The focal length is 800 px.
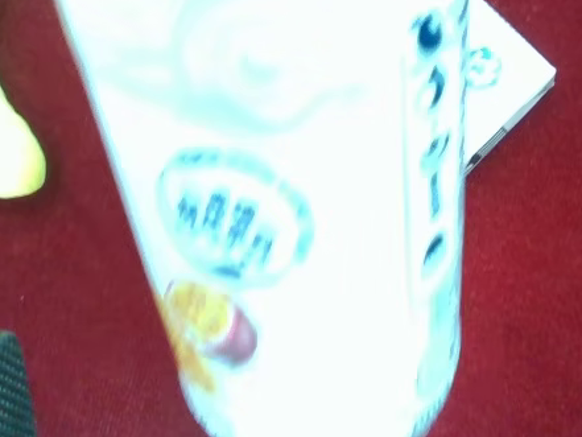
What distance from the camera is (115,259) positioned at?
411 mm

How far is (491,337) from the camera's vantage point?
346 millimetres

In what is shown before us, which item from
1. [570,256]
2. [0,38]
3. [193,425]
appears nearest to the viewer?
[570,256]

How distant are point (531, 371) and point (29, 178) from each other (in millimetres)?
254

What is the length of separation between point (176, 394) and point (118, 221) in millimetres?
90

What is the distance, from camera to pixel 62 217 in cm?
42.2

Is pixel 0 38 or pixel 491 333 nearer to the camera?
pixel 491 333

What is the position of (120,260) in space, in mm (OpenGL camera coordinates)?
(-85, -21, -410)

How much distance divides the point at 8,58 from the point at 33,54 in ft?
0.051

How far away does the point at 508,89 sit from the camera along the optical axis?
12.57 inches

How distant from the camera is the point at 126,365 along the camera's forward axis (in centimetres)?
41.1

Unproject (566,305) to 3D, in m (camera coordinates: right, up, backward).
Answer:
(0.116, -0.037, -0.335)

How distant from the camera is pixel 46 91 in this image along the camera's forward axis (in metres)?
0.423

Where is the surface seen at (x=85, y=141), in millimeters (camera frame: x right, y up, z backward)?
(-104, 39, -416)

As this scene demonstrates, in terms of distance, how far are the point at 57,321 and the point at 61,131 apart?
97 mm

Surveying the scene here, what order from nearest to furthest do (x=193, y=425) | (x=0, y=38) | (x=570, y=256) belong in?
(x=570, y=256) → (x=193, y=425) → (x=0, y=38)

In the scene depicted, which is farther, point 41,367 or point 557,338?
point 41,367

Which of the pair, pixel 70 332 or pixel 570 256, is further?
pixel 70 332

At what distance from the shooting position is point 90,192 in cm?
41.5

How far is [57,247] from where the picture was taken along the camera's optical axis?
423 mm

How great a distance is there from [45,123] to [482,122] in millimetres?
228

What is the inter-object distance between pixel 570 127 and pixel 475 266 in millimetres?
71

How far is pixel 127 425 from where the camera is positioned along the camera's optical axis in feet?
1.351
